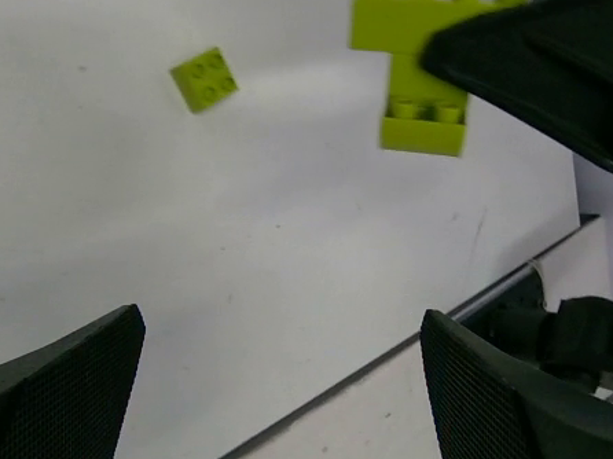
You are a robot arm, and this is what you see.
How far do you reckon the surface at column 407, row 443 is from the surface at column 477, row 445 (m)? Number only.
0.452
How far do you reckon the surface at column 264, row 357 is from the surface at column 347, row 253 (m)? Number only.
0.115
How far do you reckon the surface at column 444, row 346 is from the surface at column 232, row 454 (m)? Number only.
0.314
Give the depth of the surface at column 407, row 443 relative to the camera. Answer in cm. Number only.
51.4
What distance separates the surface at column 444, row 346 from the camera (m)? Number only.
0.123
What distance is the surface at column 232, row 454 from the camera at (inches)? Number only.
15.4
